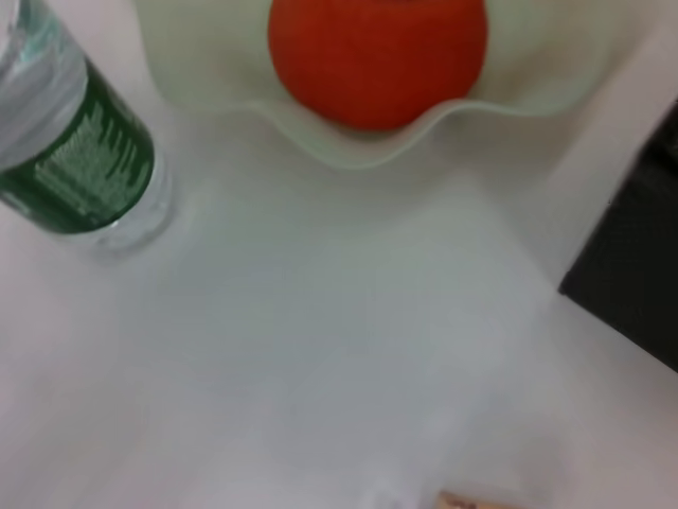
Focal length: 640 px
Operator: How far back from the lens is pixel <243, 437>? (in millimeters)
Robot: That's 242 millimeters.
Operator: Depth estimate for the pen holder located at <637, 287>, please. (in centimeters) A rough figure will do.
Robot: The pen holder located at <637, 287> sits about 20 centimeters away.
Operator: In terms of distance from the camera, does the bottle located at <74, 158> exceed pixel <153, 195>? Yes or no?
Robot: no
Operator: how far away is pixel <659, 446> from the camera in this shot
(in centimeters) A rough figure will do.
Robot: It's roughly 22 centimeters from the lens.
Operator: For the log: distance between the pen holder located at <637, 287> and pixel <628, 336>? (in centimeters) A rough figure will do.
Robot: Roughly 4 centimeters.
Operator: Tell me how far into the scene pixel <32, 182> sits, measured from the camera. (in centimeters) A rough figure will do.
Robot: Its depth is about 21 centimeters.
